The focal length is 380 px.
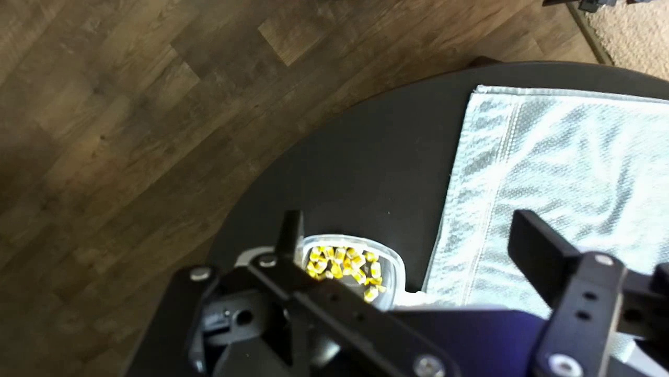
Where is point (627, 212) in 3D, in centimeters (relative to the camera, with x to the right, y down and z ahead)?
(40.0, 3.2, 52.9)

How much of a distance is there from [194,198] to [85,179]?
1.508ft

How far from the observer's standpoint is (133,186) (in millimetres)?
1533

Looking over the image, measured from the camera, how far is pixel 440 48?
119.8 centimetres

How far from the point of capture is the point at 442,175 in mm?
545

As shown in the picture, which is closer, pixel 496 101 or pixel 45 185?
pixel 496 101

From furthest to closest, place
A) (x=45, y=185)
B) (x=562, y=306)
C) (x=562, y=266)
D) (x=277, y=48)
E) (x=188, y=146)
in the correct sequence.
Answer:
(x=45, y=185)
(x=188, y=146)
(x=277, y=48)
(x=562, y=266)
(x=562, y=306)

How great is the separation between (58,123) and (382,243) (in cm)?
147.7

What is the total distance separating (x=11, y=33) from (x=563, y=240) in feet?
6.06

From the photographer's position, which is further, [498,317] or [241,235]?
[241,235]

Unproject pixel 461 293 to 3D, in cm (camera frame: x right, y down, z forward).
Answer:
(19.6, 16.3, 60.2)

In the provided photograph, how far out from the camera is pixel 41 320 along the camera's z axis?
1.91 m

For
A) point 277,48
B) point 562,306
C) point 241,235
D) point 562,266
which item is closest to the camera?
point 562,306

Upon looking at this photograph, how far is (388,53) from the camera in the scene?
1.22m

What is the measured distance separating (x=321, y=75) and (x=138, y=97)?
0.68 m

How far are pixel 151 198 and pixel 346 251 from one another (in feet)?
4.00

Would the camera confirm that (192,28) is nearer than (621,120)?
No

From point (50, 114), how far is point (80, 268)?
70.7cm

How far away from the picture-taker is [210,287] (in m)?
0.10

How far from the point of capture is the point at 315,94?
1.30m

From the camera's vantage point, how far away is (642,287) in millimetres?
111

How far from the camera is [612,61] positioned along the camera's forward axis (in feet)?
3.74

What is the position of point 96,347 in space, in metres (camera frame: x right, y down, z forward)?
(-1.206, 0.794, 1.925)
